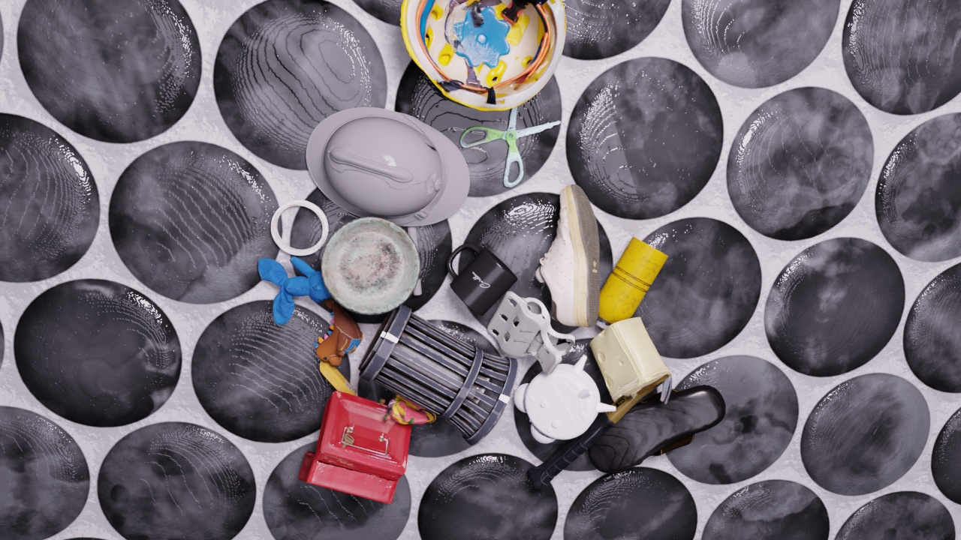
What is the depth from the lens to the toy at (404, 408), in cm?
120.8
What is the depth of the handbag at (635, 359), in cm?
118.9
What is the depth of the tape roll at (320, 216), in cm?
114.6
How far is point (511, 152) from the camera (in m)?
1.134
